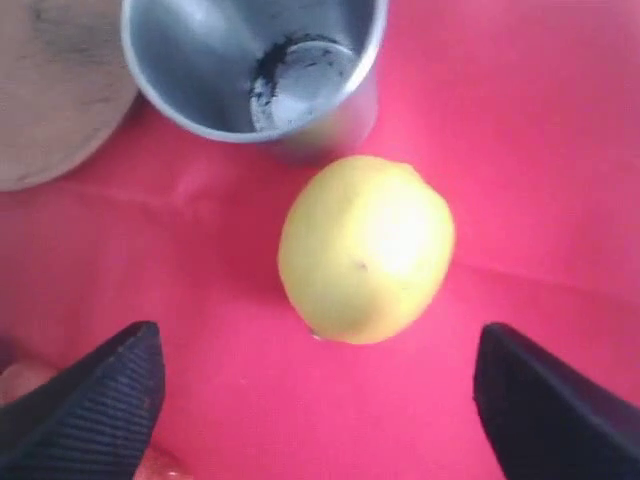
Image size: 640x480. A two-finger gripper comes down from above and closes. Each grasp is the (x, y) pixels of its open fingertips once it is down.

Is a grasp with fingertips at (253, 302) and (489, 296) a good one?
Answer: Yes

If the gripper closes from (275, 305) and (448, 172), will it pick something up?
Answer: Yes

